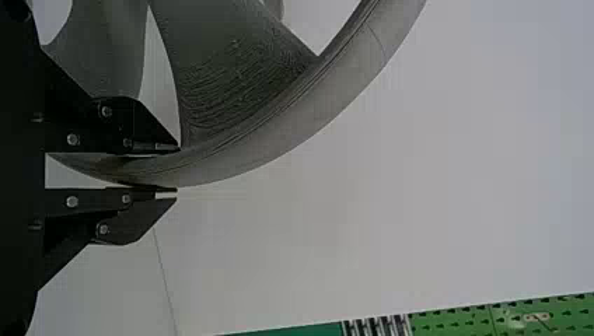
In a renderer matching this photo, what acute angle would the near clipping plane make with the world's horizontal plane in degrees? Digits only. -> 15
